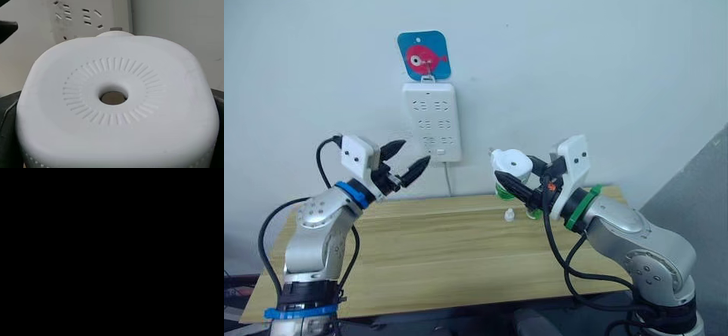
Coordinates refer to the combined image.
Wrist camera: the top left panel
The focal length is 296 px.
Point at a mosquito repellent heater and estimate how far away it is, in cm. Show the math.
Pixel: (116, 128)
Opposite edges: (18, 140), (216, 140)
Size in the image = 216 − 18 = 198 px
Physical size ≈ 4.9 cm
Distance = focal length × physical size / size in the image = 296 × 4.9 / 198 = 7.3 cm
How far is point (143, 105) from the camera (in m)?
0.080
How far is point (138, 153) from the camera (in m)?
0.067
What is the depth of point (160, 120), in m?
0.074
